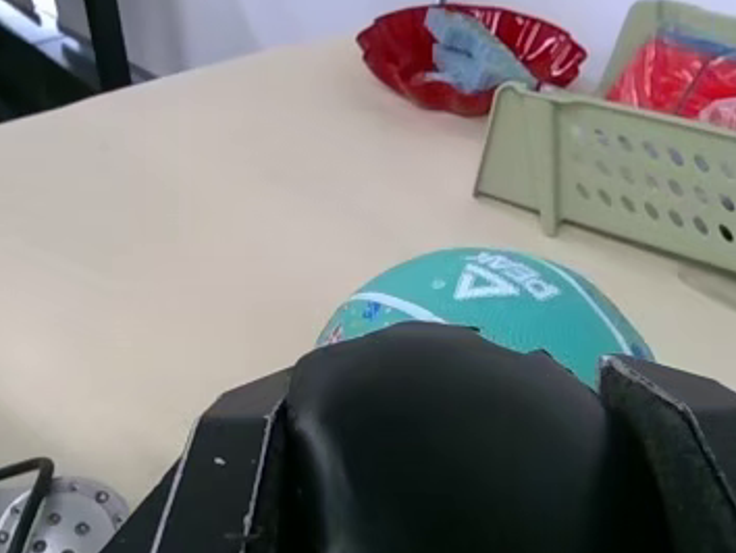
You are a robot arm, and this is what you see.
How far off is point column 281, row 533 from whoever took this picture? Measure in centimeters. About 7.1 cm
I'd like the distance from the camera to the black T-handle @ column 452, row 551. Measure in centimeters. About 6.8 cm
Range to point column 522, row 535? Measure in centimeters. About 6.9 cm
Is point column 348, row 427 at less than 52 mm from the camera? No
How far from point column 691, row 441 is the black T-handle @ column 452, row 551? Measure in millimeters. About 23 mm
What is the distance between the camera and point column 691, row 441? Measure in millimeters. About 71 mm
